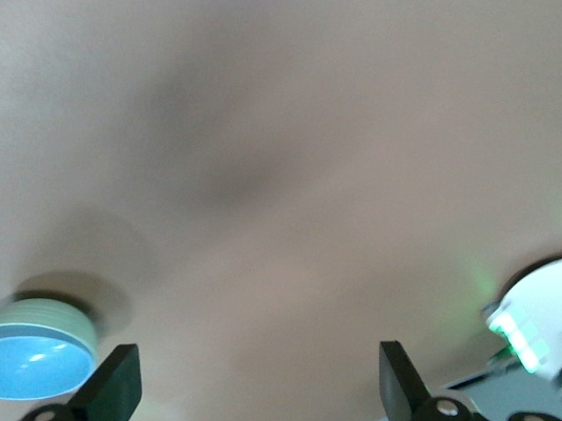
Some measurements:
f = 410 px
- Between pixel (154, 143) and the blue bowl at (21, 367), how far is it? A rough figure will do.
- 34 cm
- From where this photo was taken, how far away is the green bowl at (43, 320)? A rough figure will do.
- 44 cm
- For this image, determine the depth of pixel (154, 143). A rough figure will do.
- 36 cm
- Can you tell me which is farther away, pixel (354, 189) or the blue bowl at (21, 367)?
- the blue bowl at (21, 367)
